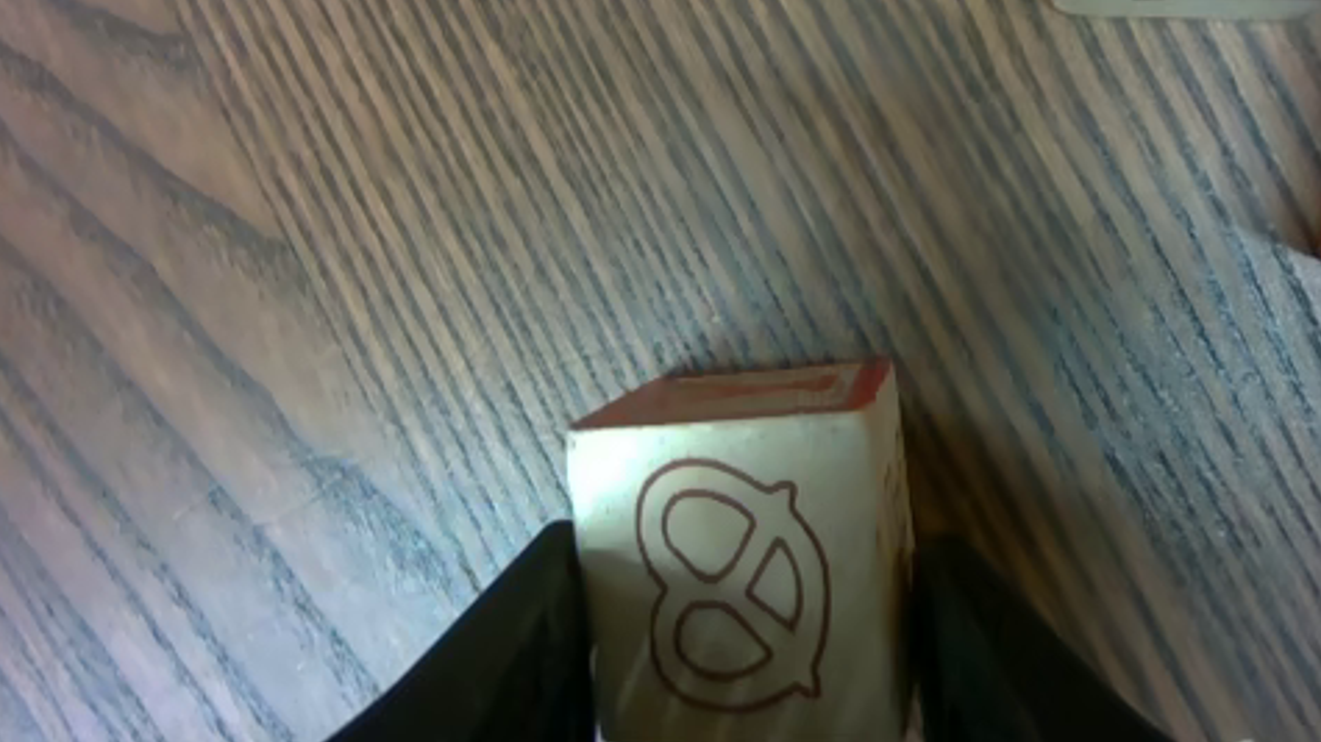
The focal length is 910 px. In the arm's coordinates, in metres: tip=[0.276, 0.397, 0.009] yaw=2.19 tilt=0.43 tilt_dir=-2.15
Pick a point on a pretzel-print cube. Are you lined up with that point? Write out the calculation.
Pretzel-print cube: pixel (730, 554)
Spot straight below the gripper: (777, 575)
Offset right in the image ~ -0.003 m
Offset up in the image ~ 0.006 m
Image right, in the arm's axes = (cos(yaw), sin(yaw)) = (cos(2.19), sin(2.19)) = (-0.580, 0.814)
Image up, in the arm's axes = (-sin(yaw), cos(yaw)) = (-0.814, -0.580)
Move = offset right * image right + offset up * image up = -0.003 * (-0.580, 0.814) + 0.006 * (-0.814, -0.580) = (-0.003, -0.006) m
Target = tip + move = (0.276, 0.397) + (-0.003, -0.006) = (0.273, 0.391) m
Distance to move = sqrt((-0.003)**2 + (-0.006)**2) = 0.007 m
Lined up (within 0.02 m)? 0.007 < 0.02, so yes
